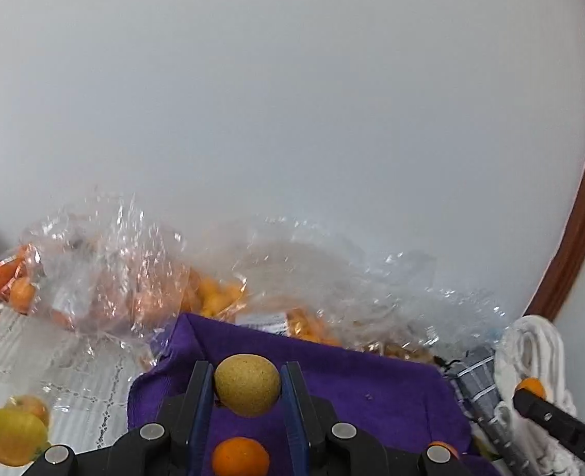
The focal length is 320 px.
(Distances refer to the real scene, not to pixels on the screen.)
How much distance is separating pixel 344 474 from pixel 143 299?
0.253m

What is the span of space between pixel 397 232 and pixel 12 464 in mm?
495

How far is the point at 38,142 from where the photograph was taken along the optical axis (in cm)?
29.7

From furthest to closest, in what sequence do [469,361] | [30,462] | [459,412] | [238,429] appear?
[469,361]
[459,412]
[238,429]
[30,462]

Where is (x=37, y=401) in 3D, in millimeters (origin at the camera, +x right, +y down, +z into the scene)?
(-191, 118, 158)

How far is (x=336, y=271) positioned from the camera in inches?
14.74

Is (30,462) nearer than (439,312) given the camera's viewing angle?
Yes

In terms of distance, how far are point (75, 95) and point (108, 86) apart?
45 mm

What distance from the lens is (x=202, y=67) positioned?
31.7 cm

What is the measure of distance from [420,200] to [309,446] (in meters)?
0.417

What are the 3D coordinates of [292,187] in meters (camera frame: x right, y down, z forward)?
(0.001, -0.061, 0.385)

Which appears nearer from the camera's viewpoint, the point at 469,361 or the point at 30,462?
the point at 30,462

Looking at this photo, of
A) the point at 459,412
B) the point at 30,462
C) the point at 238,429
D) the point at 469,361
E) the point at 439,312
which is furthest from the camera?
the point at 469,361

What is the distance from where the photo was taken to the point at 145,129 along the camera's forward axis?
12.91 inches

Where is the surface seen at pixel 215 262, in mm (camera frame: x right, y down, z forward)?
(-83, 26, 333)

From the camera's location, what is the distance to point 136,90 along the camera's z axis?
31.0 centimetres

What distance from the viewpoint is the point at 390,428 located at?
280mm

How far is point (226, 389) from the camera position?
0.105 metres

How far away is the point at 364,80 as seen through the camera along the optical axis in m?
0.356

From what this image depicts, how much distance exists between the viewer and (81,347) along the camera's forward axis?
227 mm

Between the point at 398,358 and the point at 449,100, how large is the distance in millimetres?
359

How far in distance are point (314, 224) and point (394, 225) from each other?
127mm

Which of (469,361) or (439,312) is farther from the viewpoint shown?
(469,361)
